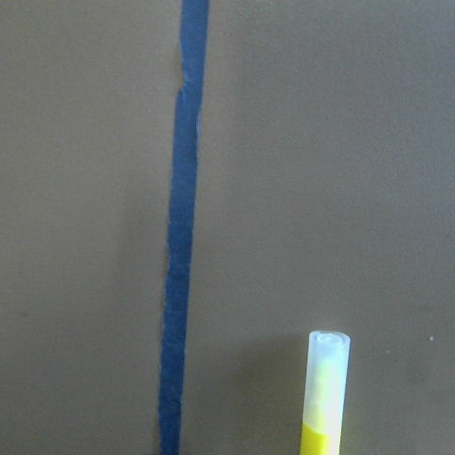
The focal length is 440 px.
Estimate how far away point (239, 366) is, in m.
0.180
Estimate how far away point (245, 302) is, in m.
0.177
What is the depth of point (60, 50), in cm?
16.6
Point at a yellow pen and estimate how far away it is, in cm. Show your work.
Location: (328, 346)
Edge pixels: (305, 392), (343, 395)
Span in pixels = √((343 - 305)² + (395 - 392)²) = 38 px
Actual span ≈ 1.5 cm
Distance from the camera = focal length · actual span / span in pixels = 440 · 1.5 / 38 = 17.4 cm
